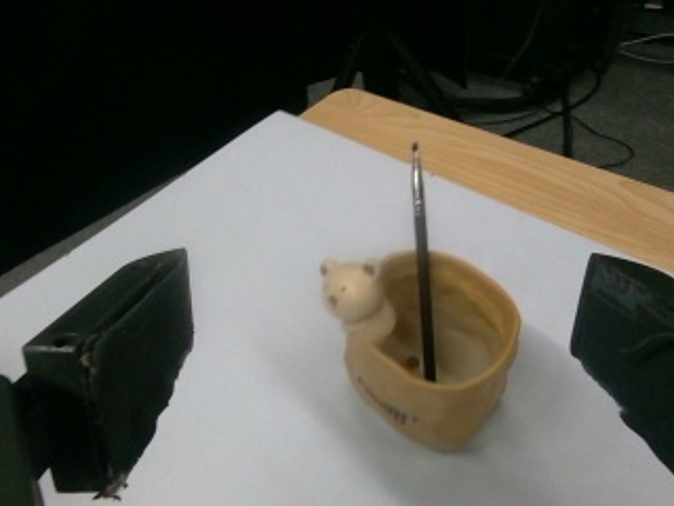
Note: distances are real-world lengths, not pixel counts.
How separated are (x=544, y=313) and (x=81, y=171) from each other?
97.3 centimetres

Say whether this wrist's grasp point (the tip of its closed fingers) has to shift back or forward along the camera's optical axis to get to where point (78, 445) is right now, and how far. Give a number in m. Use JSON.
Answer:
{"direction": "back", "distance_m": 0.053}

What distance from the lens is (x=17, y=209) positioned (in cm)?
88.9

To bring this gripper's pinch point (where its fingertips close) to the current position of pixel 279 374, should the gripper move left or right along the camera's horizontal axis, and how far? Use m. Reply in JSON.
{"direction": "left", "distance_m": 0.044}

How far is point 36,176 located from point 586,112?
1.473m

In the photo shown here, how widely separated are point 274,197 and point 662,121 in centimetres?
140.2

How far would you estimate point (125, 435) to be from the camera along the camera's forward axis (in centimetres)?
6.5

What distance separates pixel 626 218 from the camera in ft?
1.112

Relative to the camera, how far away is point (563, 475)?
219 millimetres

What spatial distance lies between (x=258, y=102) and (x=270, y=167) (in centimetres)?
88.9

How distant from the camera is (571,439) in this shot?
229 millimetres

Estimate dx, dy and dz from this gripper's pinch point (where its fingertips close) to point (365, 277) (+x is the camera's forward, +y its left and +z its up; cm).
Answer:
(7.7, -0.3, -0.4)

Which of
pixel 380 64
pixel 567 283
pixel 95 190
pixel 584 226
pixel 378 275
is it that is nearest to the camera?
pixel 378 275

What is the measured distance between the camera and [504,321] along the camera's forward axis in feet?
0.665

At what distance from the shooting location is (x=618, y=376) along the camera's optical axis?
75 mm

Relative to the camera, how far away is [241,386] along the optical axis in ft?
0.917

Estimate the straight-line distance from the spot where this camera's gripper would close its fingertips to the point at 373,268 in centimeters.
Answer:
7.8

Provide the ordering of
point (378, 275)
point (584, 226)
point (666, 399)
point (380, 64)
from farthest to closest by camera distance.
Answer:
point (380, 64) → point (584, 226) → point (378, 275) → point (666, 399)

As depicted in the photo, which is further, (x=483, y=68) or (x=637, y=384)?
(x=483, y=68)

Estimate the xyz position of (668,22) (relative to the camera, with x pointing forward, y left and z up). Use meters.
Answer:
(1.655, -1.208, 0.841)

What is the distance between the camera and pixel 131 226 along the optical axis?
39.9cm

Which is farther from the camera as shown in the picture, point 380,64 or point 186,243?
point 380,64

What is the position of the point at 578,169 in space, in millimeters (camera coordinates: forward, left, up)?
(381, -201, 70)

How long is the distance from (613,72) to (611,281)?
5.898 ft

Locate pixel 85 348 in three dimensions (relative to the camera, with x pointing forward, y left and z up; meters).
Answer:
(0.055, 0.030, -0.012)

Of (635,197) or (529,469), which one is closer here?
(529,469)

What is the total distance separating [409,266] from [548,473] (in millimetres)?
120
